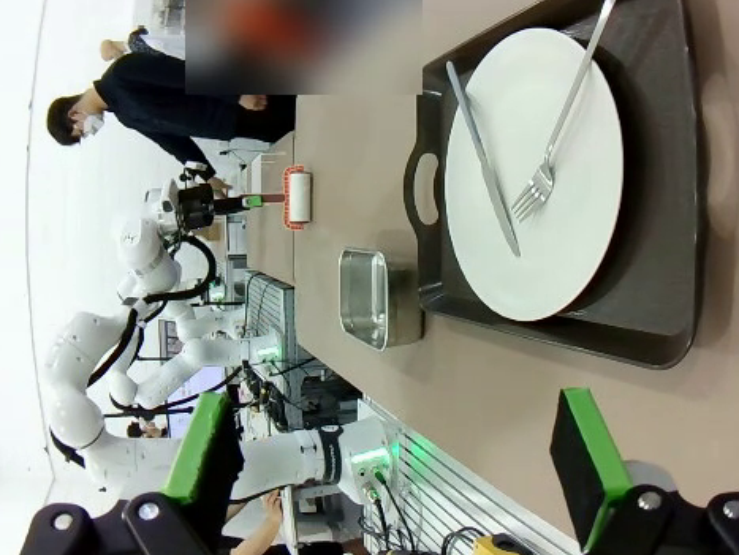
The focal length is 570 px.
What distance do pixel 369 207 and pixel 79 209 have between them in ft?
13.115

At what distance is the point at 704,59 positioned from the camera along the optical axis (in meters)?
0.319

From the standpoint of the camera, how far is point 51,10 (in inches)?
151.17

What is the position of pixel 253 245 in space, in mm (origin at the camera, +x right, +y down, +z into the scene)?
(-629, -169, 3077)

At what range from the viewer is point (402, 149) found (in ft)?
2.535

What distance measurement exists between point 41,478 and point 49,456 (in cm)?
21.9

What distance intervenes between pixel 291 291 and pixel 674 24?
200.8cm

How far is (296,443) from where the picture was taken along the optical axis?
3.776ft

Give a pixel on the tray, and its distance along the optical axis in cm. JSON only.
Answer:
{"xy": [676, 133], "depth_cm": 34.9}

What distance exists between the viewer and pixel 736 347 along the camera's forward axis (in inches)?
12.34

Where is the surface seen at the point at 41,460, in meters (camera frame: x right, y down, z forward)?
(-2.709, 1.522, 4.040)

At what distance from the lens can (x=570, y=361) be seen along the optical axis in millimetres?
471

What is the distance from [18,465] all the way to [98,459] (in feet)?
13.191

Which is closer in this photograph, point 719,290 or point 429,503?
point 719,290

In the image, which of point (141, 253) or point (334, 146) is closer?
point (334, 146)

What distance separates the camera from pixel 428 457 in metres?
1.055

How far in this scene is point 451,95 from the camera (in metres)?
0.622

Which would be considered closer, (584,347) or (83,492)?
(584,347)
